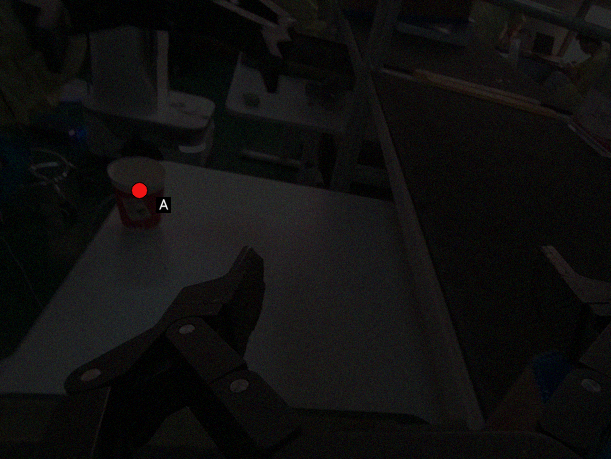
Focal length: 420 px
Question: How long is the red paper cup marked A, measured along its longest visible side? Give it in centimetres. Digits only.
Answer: 11.6

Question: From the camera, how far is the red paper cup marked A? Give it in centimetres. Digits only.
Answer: 62.8

